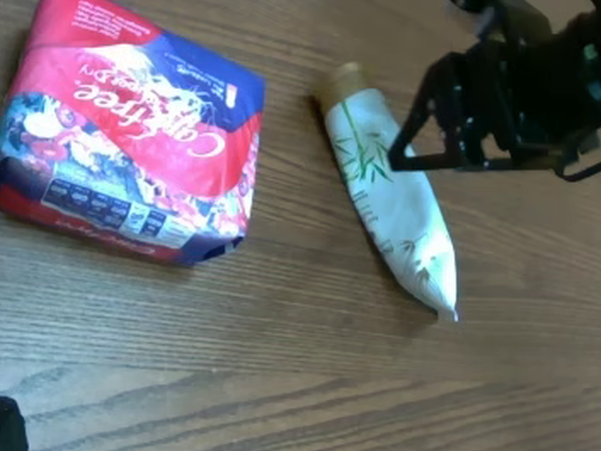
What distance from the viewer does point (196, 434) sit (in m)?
0.30

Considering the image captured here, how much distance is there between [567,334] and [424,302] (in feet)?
0.71

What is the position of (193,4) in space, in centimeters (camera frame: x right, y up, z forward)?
(-8.2, 16.9, 42.3)

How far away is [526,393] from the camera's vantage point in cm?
47.6

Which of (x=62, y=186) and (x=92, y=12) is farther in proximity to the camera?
(x=92, y=12)

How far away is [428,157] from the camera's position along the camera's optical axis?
35.1 cm

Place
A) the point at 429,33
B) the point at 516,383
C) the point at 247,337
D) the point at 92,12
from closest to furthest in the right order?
the point at 92,12 < the point at 247,337 < the point at 516,383 < the point at 429,33

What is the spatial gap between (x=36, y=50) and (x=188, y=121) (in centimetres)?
8.0

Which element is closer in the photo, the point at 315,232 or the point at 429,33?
the point at 315,232

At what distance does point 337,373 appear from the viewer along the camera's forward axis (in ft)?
1.22

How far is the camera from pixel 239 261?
357 millimetres

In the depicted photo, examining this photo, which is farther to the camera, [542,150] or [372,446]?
[372,446]

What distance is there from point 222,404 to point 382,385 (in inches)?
4.97

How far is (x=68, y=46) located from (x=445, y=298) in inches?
11.59

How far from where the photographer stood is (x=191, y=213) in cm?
28.9

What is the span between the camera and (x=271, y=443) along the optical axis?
325mm

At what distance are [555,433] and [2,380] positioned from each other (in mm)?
440

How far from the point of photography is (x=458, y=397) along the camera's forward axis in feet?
1.40

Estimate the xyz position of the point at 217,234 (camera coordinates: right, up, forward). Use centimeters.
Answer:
(-4.5, -0.5, 29.7)

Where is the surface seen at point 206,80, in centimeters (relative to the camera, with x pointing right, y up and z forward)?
(-5.3, 8.3, 31.8)

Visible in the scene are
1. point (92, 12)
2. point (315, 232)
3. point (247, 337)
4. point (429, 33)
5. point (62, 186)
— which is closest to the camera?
point (62, 186)

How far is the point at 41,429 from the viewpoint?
0.873 feet

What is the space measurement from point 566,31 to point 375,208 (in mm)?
175
